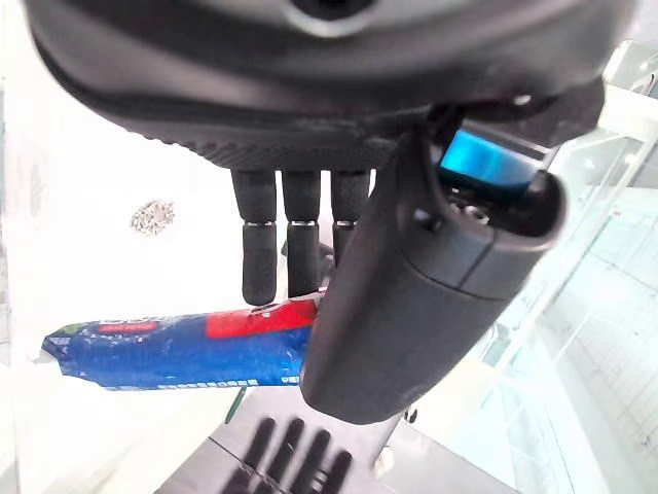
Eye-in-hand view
- Checking: how far is the spot at pixel <173, 37> from my camera right now, in centimeters?
= 4.2
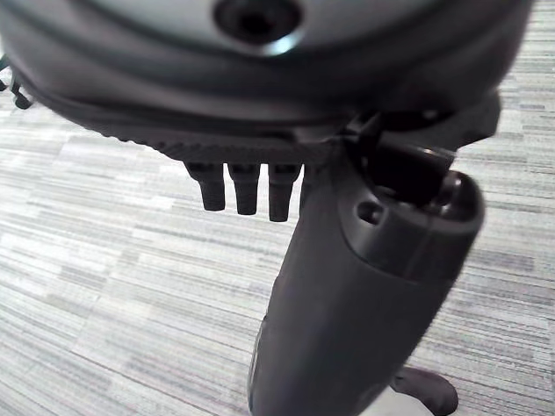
- Checking: how far is the spot at pixel <18, 274> from my camera right now, in centimeters?
= 75.9
